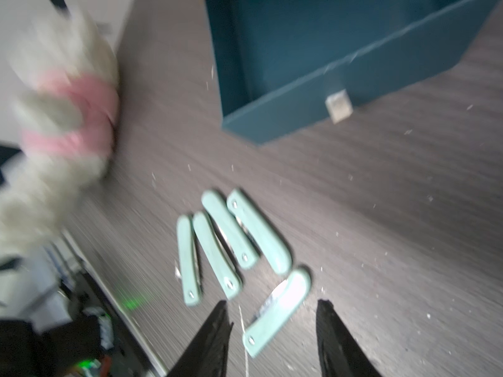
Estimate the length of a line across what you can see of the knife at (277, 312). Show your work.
Physical size ≈ 2.9 cm
Edges: (264, 302), (287, 320)
Size in pixels = √((287 − 264)² + (320 − 302)²) = 29 px
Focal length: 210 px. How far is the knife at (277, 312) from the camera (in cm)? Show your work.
Distance = focal length × physical size ÷ size in pixels = 210 × 2.9 ÷ 29 = 21.0 cm
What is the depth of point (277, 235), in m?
0.216
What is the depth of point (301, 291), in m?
0.196
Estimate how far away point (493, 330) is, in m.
0.145
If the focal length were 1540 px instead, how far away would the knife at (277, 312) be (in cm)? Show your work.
Distance = focal length × physical size ÷ size in pixels = 1540 × 2.9 ÷ 29 = 154.0 cm
